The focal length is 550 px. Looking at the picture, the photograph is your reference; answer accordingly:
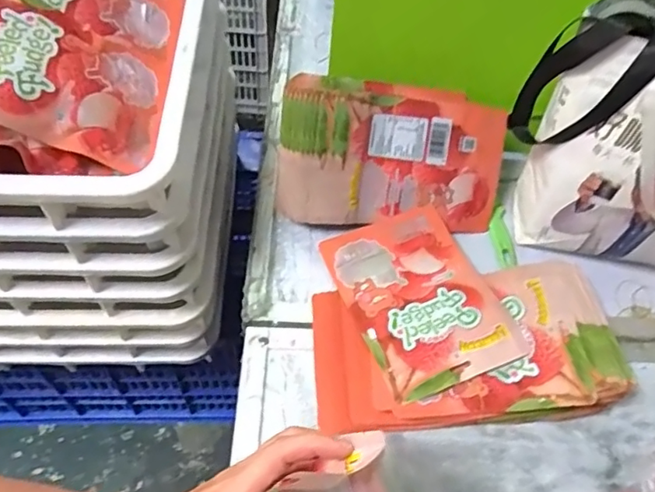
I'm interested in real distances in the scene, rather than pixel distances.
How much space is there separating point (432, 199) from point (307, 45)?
0.396m

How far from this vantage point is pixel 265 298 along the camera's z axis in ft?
2.136

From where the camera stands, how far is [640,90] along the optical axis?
52.4cm

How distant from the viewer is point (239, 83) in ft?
5.406

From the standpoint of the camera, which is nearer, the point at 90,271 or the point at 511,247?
the point at 90,271

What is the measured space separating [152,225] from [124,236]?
0.028m

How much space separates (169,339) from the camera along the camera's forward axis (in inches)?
28.66

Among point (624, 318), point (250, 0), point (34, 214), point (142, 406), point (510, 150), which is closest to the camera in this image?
point (34, 214)

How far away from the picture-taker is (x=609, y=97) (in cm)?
53.0

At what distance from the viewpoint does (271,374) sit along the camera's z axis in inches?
23.56

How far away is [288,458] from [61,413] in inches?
37.61

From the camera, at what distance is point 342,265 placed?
2.149 ft

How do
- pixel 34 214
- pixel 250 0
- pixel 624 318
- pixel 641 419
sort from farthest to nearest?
pixel 250 0, pixel 624 318, pixel 641 419, pixel 34 214

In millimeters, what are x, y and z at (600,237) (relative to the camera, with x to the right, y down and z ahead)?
(318, -10, 643)

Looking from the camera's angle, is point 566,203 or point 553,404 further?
point 566,203

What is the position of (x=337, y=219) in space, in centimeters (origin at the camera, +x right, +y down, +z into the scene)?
(1.2, -3.2, 68.3)

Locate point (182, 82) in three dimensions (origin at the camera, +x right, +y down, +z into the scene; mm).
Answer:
(-148, -167, 564)

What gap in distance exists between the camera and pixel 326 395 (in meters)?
0.558

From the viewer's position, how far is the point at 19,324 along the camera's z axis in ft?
2.226

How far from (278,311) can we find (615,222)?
1.302ft

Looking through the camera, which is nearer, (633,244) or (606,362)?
(606,362)

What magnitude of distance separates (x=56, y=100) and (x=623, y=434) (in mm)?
651

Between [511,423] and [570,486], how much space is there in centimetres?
7.7
